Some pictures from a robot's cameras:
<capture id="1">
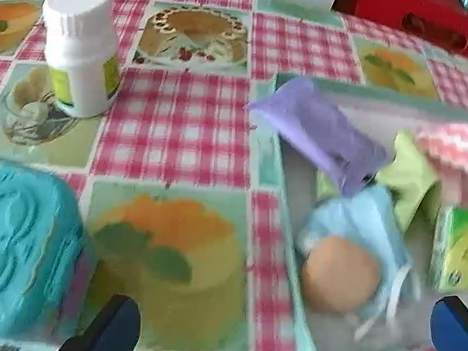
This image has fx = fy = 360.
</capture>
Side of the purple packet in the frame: right.
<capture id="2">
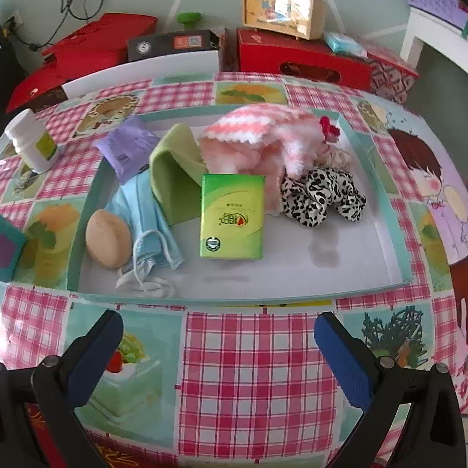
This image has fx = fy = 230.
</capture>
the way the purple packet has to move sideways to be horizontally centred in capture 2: right.
